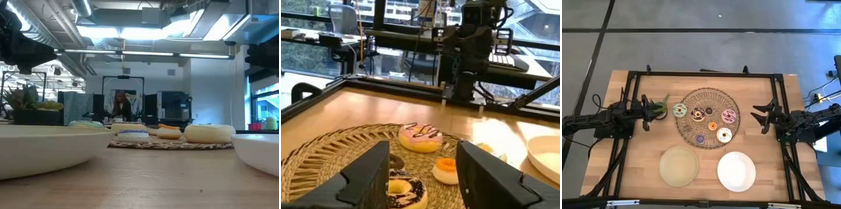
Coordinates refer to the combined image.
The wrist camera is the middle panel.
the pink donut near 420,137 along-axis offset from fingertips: 14 in
